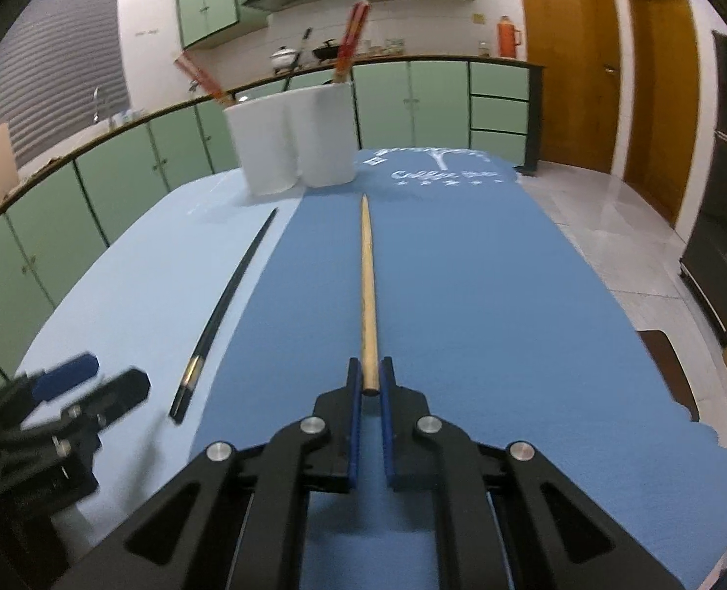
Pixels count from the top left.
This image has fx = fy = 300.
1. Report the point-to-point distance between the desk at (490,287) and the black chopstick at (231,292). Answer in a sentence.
From the desk at (490,287) to the black chopstick at (231,292) it is 6.9 in.
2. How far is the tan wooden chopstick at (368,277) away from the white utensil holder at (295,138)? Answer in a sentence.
The vector from the tan wooden chopstick at (368,277) to the white utensil holder at (295,138) has a length of 9.0 in.
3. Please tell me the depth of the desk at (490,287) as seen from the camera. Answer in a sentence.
The distance between the camera and the desk at (490,287) comes out to 6.9 in.
